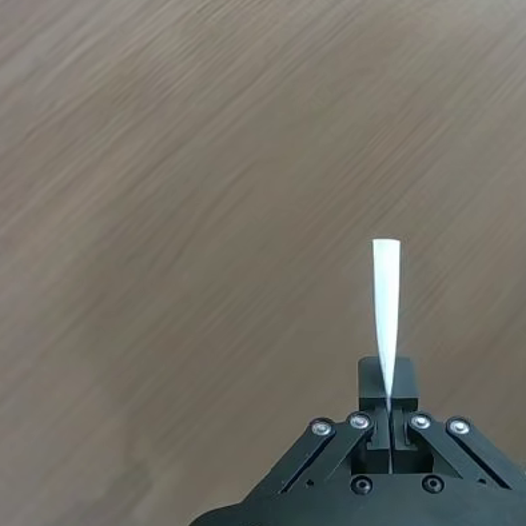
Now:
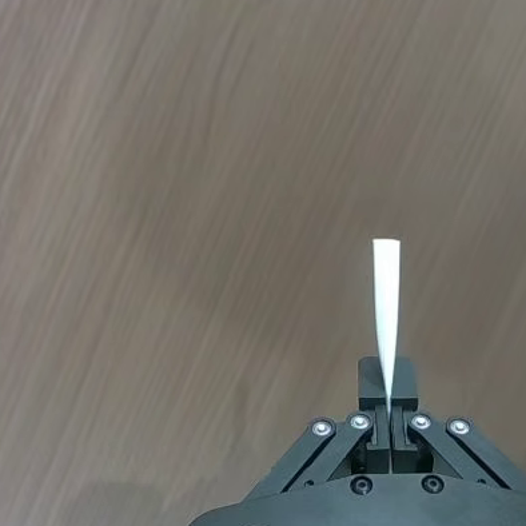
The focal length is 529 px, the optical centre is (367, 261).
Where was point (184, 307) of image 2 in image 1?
[95, 395]
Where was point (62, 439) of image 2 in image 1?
out of view
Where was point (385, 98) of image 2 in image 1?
[342, 263]
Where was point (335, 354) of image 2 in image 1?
[218, 475]
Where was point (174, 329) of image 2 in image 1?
[77, 412]
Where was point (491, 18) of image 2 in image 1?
[450, 224]
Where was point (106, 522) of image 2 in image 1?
out of view
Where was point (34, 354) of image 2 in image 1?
out of view
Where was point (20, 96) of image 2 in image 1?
[35, 179]
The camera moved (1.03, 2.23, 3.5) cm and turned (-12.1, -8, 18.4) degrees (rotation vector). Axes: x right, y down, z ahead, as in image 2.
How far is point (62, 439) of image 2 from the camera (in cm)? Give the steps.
Same point in image 1: out of view, so can't triangulate
Depth ≈ 25.6 cm
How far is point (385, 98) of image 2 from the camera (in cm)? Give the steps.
Same point in image 1: (342, 263)
Lens distortion: small
Corrected for the turn = (342, 263) rotated by (12.1, 8, -18.4) degrees = (399, 147)
Parallax in y = 147 − 98 = 49 px
Pixels from centre = 147 − 261 = -114 px
Depth = (focal length × move down − pixels from centre × move ahead) / parallax = (529 × 2.23 − (-114) × 3.5) / 49 = (1179.67 − (-399)) / 49 = 1578.67 / 49 = 32.2 cm
